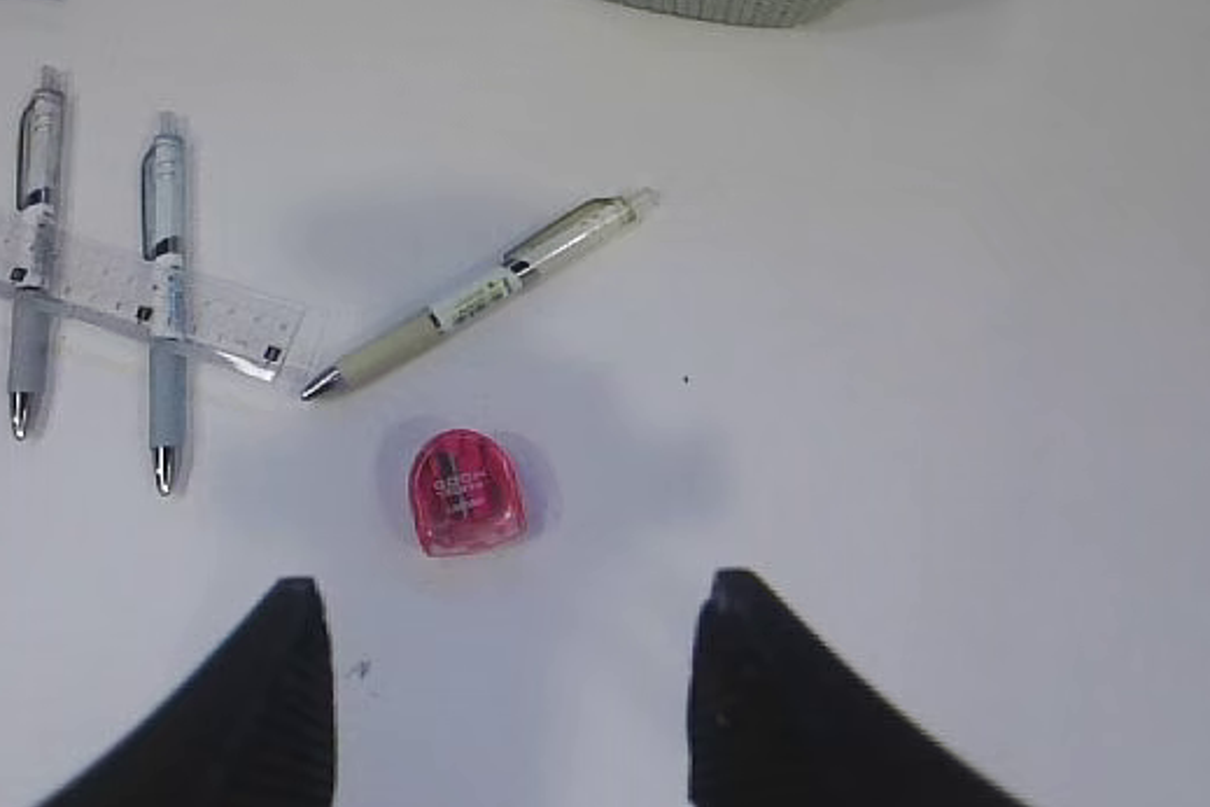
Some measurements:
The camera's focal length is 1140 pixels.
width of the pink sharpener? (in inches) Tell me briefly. Looks like 1.5 in.
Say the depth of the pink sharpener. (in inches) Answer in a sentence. I'd estimate 14.9 in.
